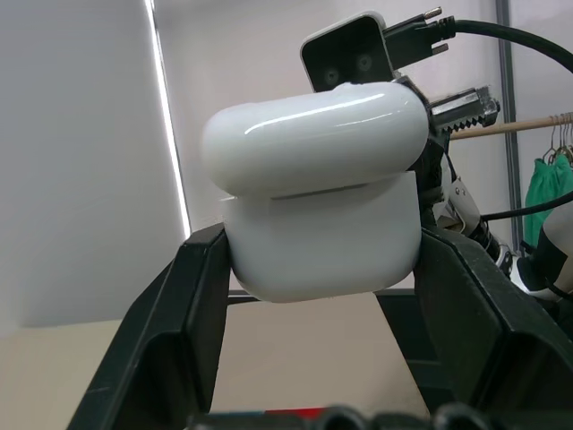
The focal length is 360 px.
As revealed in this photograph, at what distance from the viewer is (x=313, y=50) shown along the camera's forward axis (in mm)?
185

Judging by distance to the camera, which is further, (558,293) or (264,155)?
(558,293)

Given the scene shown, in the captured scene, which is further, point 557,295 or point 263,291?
point 557,295

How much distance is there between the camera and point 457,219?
27.1 cm

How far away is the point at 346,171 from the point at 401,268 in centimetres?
3.0

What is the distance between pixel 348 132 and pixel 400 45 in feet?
0.496

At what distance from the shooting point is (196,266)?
0.247 feet

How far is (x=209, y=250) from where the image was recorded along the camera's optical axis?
0.271 feet

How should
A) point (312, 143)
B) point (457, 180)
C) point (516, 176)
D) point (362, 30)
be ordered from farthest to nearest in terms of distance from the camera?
point (516, 176), point (457, 180), point (362, 30), point (312, 143)

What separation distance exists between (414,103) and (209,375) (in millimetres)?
70

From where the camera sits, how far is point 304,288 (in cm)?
9.0

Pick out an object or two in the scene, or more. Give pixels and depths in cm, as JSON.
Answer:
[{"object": "white case", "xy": [317, 224], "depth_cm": 8.7}]

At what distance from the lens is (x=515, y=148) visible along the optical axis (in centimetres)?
98.3

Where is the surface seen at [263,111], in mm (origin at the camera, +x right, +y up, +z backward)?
(-5, 22, -74)

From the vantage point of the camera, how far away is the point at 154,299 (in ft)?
0.215

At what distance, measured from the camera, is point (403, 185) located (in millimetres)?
85

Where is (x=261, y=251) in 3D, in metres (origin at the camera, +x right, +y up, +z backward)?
(-0.006, -0.009, -0.088)

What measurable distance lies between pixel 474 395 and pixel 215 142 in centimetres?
7.1
